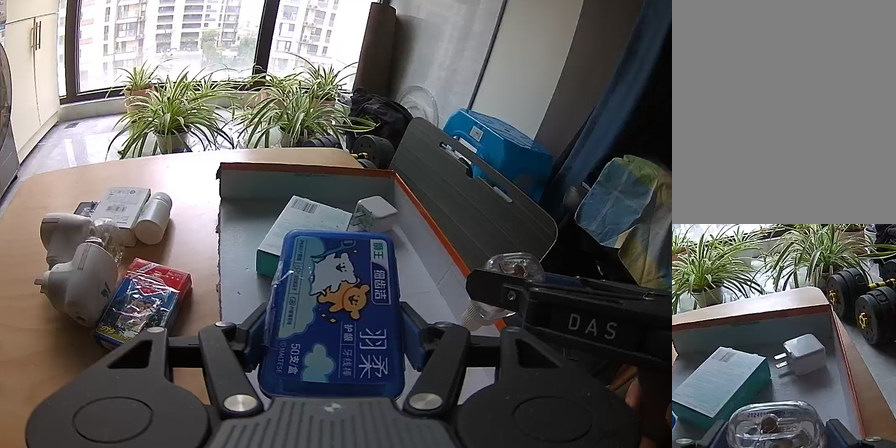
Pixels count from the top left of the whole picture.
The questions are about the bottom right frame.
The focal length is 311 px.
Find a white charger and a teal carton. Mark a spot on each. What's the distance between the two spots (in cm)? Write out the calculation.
White charger: pixel (805, 355), depth ~ 34.2 cm
Teal carton: pixel (720, 382), depth ~ 31.9 cm
Offset in the image plane ~ 9.5 cm
Depth offset = 34.2 - 31.9 = 2.3 cm
Distance = sqrt(offset in the image plane**2 + depth offset**2) = sqrt(9.5**2 + 2.3**2) = 9.8 cm
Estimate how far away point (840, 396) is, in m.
0.319
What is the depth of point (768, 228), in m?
1.787
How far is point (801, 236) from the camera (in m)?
1.289
